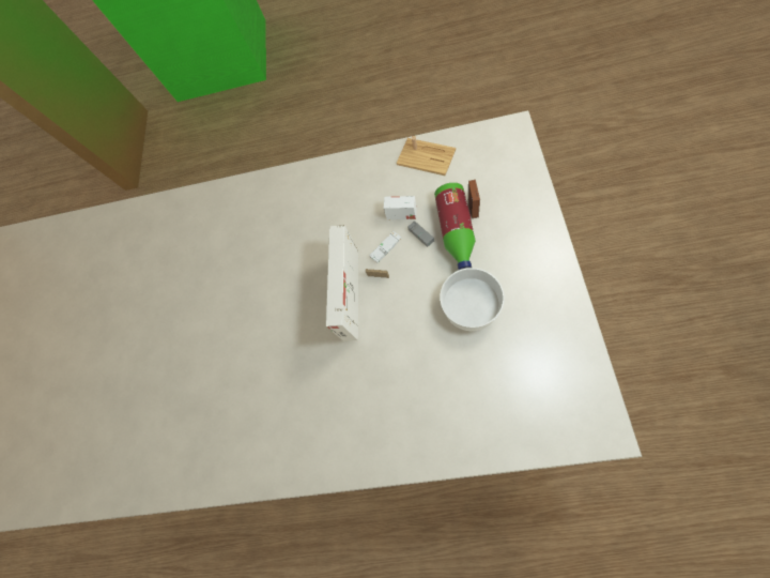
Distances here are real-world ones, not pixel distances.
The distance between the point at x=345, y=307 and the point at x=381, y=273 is 14.0 cm.
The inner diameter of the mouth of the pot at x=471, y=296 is 12.3 cm.
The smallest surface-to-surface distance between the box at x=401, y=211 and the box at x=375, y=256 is 3.5 cm.
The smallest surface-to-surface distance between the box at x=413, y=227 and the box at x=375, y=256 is 2.6 cm.
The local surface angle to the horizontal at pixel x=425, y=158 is 3°.
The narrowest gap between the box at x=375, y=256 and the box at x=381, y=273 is 2.8 cm.
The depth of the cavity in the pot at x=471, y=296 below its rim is 4.3 cm.
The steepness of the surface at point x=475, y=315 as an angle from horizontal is 0°.
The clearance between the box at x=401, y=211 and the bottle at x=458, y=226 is 4.6 cm.
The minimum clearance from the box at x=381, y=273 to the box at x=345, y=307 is 2.3 cm.
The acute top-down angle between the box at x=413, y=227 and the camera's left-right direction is 49°.
